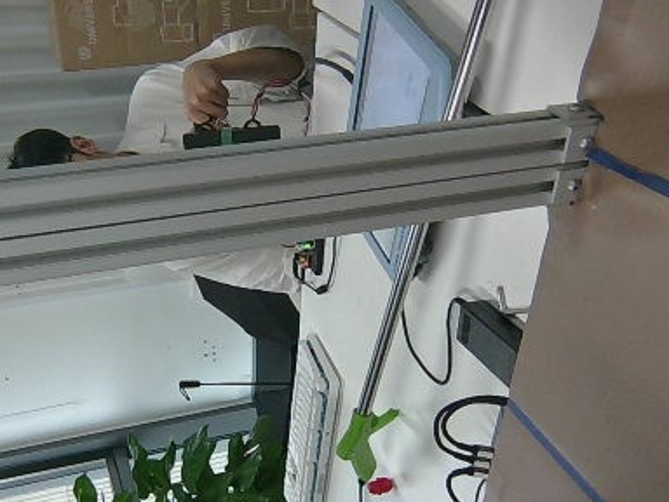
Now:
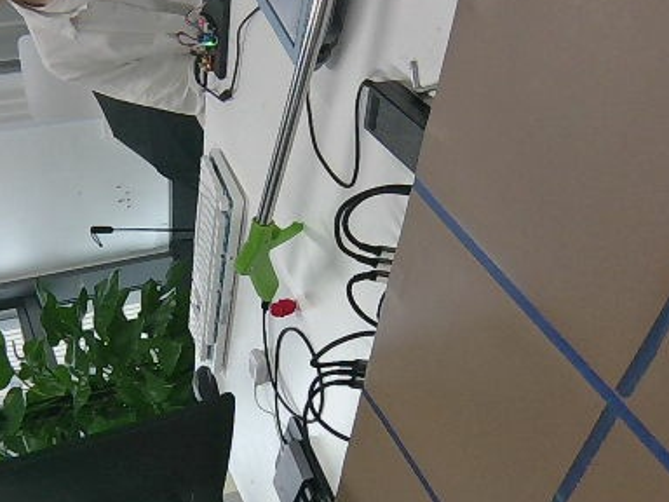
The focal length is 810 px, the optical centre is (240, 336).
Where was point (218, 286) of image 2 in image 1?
[315, 458]
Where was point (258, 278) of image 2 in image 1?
[358, 461]
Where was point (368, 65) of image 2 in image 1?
[458, 283]
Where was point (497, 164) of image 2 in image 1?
[583, 398]
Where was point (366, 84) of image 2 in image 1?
[457, 301]
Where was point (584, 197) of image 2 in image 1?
[663, 437]
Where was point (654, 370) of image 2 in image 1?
out of view
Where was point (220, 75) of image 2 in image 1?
[316, 272]
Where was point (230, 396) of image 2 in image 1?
out of view
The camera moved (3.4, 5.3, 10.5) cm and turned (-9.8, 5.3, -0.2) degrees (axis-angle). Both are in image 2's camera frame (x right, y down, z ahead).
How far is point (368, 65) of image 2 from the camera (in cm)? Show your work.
In image 1: (458, 283)
Lens distortion: small
Corrected for the turn = (458, 283) rotated by (9.8, -5.3, 0.2) degrees = (384, 144)
Shift in y = 144 - 65 = 79 px
Pixels from centre = 144 - 336 = -192 px
Depth = (focal length * move down - pixels from centre * move ahead) / shift = (810 * 5.3 - (-192) * 10.5) / 79 = (4293 - (-2016)) / 79 = 6309 / 79 = 79.9 cm
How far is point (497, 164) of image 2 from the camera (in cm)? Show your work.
In image 1: (583, 398)
Lens distortion: small
Corrected for the turn = (583, 398) rotated by (9.8, -5.3, 0.2) degrees = (498, 260)
Shift in y = 260 - 164 = 96 px
Pixels from centre = 260 - 336 = -76 px
Depth = (focal length * move down - pixels from centre * move ahead) / shift = (810 * 5.3 - (-76) * 10.5) / 96 = (4293 - (-798)) / 96 = 5091 / 96 = 53.0 cm
